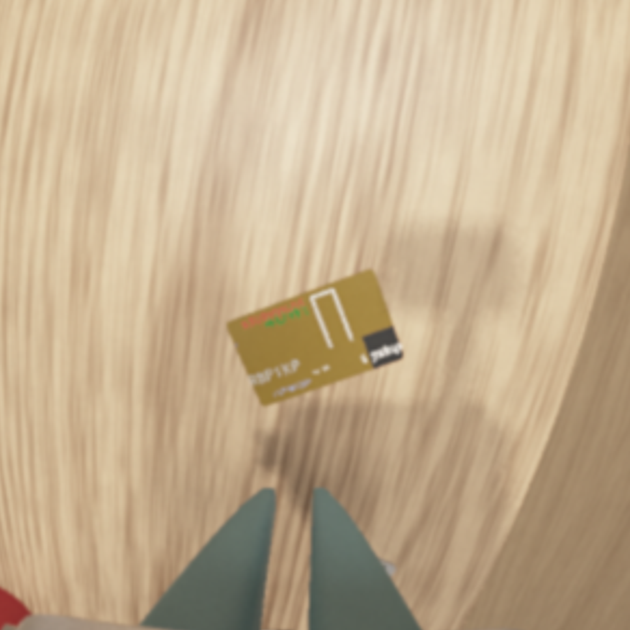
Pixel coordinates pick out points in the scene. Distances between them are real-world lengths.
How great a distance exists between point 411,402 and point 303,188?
0.133 m

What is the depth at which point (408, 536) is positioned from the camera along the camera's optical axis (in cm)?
31.8

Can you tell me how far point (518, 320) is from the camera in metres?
0.281

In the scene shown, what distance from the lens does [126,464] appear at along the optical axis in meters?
0.312

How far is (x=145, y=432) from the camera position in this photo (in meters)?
0.305

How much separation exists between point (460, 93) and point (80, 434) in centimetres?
30.1

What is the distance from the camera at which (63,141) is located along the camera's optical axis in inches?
10.36

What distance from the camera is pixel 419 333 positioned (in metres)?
0.285

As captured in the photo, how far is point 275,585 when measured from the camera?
1.091 ft

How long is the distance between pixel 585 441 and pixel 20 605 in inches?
40.69

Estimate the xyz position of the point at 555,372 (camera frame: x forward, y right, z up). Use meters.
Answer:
(0.288, 0.142, -0.032)

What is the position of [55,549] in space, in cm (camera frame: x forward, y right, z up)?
(33.4, -19.5, -17.3)

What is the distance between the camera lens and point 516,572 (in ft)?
3.505
